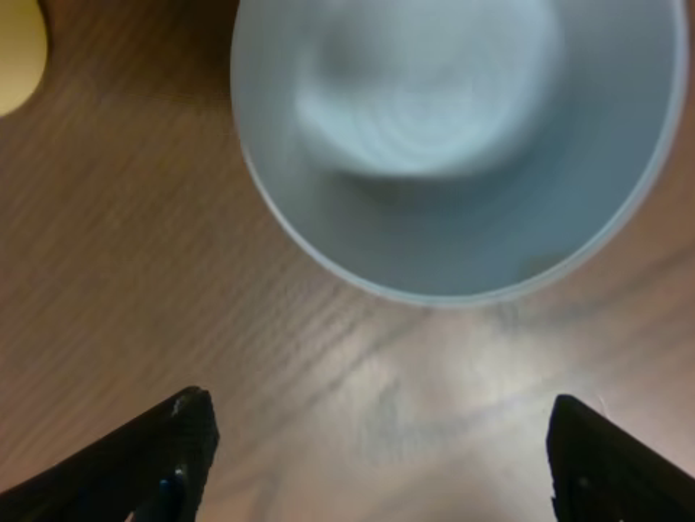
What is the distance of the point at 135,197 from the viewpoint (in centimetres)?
17.9

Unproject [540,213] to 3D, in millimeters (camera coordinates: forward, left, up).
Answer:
(155, -66, 16)

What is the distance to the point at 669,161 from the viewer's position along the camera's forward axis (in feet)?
0.566

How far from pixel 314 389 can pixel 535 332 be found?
0.097m

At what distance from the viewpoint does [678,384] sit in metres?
0.203

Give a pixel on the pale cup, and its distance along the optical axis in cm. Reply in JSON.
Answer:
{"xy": [459, 131], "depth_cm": 17.0}

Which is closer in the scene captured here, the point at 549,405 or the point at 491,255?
the point at 491,255

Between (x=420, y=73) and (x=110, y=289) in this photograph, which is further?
(x=110, y=289)

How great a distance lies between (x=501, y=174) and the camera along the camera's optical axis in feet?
0.568

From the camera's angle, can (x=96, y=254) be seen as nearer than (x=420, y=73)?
No

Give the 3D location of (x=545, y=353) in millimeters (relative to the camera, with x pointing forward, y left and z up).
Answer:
(199, -86, -40)

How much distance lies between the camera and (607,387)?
0.669 ft

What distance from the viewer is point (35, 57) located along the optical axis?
6.05 inches

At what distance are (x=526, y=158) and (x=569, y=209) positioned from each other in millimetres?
33

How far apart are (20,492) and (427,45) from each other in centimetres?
15.9

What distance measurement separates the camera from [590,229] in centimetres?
13.6

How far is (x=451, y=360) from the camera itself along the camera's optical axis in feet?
0.656

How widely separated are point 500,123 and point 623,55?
43 millimetres
